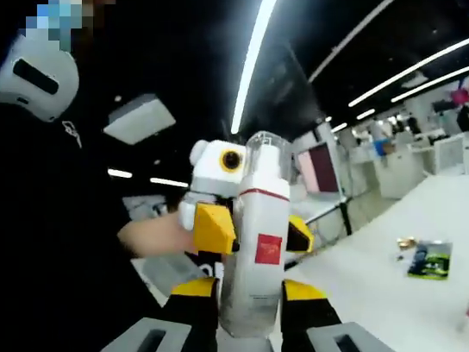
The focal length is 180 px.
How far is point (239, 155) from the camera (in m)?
0.204
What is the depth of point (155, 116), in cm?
229.3
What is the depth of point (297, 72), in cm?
49.8
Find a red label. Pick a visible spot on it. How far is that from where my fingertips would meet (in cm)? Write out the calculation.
Where the fingertips would meet: pixel (265, 271), depth: about 12.8 cm
Red label: pixel (269, 245), depth: about 9.3 cm
Ahead = object depth - fingertip depth = 9.3 - 12.8 = -3.5 cm
Right of the fingertips: about -0.1 cm
Down from the fingertips: about -3.0 cm
Total distance = sqrt(ahead^2 + right^2 + down^2) = sqrt((-3.5)^2 + (-0.1)^2 + (-3.0)^2) = 4.6 cm
